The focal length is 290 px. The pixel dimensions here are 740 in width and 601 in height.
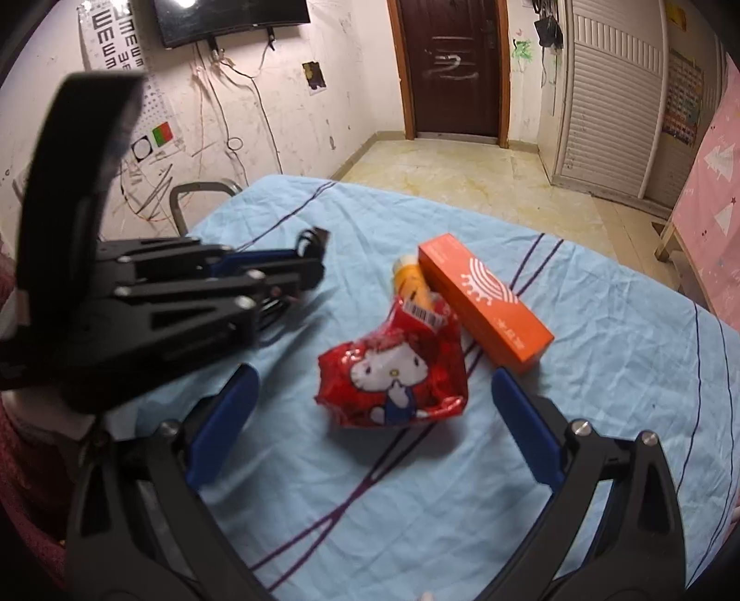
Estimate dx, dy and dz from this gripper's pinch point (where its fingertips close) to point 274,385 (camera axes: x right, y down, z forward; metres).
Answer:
(-0.056, 0.015, 0.014)

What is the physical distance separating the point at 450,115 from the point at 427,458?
2.578m

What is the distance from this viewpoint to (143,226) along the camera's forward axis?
2.260 ft

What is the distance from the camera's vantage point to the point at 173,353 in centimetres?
7.0

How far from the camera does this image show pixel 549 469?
0.195ft

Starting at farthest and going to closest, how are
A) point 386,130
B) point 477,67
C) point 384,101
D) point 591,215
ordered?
point 386,130
point 384,101
point 477,67
point 591,215

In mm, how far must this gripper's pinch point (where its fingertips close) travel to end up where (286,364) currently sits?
56

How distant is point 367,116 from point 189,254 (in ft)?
8.192

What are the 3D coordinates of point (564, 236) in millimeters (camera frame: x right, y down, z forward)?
(1002, -290, 1242)

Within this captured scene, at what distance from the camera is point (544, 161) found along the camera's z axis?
67.60 inches

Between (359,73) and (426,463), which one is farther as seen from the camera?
(359,73)

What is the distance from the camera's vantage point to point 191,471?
0.176 feet

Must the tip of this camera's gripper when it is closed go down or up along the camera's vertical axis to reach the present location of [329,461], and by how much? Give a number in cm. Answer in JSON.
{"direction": "down", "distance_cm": 4.2}

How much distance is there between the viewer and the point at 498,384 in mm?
104

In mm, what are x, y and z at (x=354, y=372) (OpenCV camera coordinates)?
(-8, 33, 112)

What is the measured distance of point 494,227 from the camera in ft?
0.656

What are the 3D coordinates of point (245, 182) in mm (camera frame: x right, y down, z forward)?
(-572, -480, 1104)

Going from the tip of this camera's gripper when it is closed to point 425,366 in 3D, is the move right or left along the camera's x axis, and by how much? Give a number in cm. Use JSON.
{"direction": "right", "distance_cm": 2.0}

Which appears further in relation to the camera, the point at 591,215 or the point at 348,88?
the point at 348,88

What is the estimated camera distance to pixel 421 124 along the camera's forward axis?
2190 millimetres

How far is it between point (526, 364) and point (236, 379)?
124 millimetres

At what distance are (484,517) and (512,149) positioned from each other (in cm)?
256.9

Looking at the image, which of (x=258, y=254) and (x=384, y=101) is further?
(x=384, y=101)

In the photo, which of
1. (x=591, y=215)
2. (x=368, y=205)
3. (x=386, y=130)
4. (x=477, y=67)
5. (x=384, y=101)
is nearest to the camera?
(x=368, y=205)

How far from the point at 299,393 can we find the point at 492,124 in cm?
257.3

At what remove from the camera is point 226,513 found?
9.4cm

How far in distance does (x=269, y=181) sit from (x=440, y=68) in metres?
2.300
